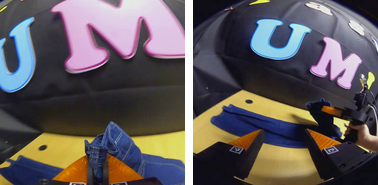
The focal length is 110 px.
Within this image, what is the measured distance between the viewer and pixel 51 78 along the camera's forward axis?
0.339 m

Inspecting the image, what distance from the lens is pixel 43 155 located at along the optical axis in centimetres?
33.6

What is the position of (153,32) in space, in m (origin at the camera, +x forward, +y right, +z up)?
(0.210, 0.155, 0.187)

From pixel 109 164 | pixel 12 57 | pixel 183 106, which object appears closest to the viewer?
pixel 109 164

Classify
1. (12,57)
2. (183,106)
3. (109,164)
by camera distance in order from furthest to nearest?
(12,57) > (183,106) > (109,164)

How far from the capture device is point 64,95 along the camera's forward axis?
35.3 cm

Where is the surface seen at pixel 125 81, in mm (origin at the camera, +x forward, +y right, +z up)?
(283, 88, 34)

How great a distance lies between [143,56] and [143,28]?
9.4cm

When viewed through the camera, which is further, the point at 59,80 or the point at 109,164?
the point at 59,80

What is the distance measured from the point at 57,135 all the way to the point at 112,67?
44.6cm

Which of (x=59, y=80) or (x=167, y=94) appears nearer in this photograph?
(x=167, y=94)

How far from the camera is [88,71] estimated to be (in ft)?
0.982

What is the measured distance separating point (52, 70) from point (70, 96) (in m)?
0.115

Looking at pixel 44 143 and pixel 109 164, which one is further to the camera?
pixel 44 143

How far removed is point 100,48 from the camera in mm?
266

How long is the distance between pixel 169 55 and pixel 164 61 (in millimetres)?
24

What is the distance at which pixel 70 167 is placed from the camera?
79 millimetres

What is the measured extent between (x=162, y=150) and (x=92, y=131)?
27.5cm

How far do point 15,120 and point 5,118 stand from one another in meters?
0.094

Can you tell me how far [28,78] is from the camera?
36.2 cm

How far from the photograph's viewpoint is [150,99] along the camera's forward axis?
28.0 centimetres

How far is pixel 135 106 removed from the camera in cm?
30.2

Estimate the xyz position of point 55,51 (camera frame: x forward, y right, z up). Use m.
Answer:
(0.302, -0.116, 0.147)
